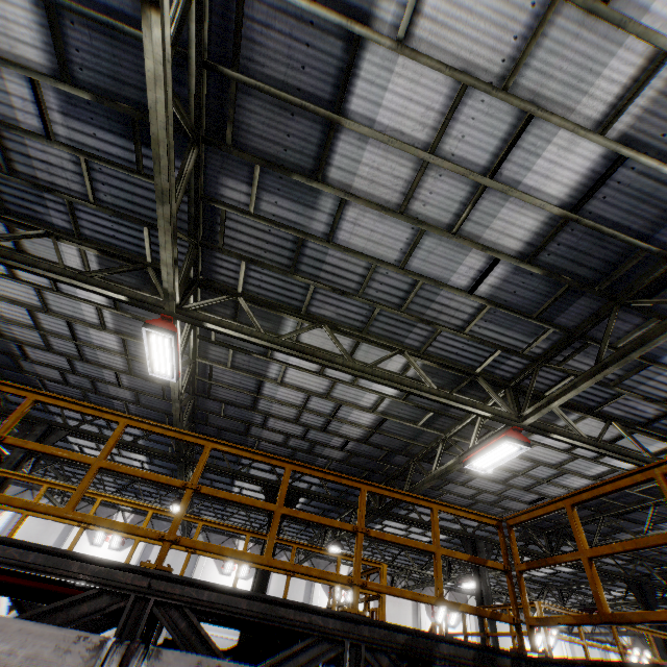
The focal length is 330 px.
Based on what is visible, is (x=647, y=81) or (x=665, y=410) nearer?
(x=647, y=81)

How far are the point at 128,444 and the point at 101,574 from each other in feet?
32.8

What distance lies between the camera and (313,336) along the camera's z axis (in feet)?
25.8

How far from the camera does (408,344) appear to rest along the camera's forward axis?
25.0 feet

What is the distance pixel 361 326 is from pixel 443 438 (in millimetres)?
4909

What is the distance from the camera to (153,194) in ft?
19.3

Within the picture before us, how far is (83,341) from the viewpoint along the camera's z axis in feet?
30.7

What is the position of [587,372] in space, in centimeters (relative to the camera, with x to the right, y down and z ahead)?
(459, 71, 603)

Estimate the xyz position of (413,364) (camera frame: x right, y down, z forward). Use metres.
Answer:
(1.77, 0.68, 7.40)

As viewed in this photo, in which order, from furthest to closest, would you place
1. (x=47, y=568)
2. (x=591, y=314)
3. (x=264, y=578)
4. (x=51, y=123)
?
(x=264, y=578), (x=591, y=314), (x=51, y=123), (x=47, y=568)

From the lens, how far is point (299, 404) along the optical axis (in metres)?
10.1

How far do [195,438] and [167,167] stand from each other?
135 inches

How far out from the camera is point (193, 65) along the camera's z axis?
170 inches

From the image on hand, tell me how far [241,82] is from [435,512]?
6216 millimetres

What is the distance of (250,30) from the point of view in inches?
162

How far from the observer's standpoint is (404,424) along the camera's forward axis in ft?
32.9

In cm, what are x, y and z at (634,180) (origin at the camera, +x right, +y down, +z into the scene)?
(421, -214, 467)

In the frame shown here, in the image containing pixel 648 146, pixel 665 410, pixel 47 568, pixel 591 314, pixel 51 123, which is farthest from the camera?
pixel 665 410

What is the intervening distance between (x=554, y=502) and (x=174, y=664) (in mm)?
4020

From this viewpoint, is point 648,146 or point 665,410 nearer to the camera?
point 648,146

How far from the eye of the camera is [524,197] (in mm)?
4961

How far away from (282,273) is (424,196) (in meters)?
2.95

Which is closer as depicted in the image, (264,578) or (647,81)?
(647,81)
